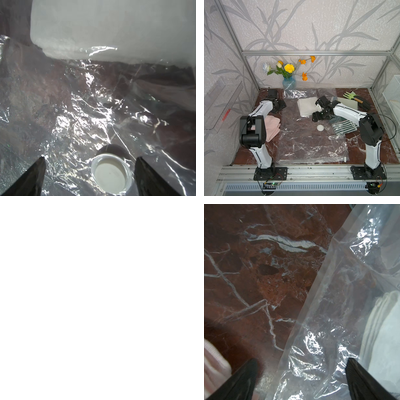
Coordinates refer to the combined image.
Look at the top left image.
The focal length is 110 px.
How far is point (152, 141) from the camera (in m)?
0.137
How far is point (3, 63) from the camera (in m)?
0.203
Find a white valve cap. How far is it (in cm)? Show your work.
Pixel: (111, 175)
Edges: (98, 185), (124, 161)
Apparent size = √((124 − 98)² + (185 − 161)²) = 35 px
Actual size ≈ 5.4 cm
Distance = focal length × actual size / apparent size = 110 × 5.4 / 35 = 17.0 cm
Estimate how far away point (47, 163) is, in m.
0.202
